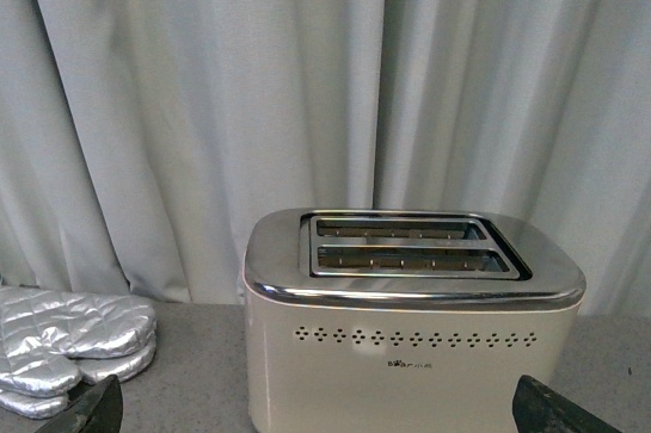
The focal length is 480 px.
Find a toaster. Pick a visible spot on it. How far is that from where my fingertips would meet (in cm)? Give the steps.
Where the fingertips would meet: at (306, 387), depth ~ 10.0 cm
Toaster: at (397, 326), depth ~ 32.4 cm
Ahead = object depth - fingertip depth = 32.4 - 10.0 = 22.4 cm
Right of the fingertips ~ 7.9 cm
Down from the fingertips ~ 0.8 cm
Total distance = sqrt(ahead**2 + right**2 + down**2) = sqrt(22.4**2 + 7.9**2 + 0.8**2) = 23.8 cm
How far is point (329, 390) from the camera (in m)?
0.360
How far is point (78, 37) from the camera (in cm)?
46.3
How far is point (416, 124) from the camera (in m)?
0.513
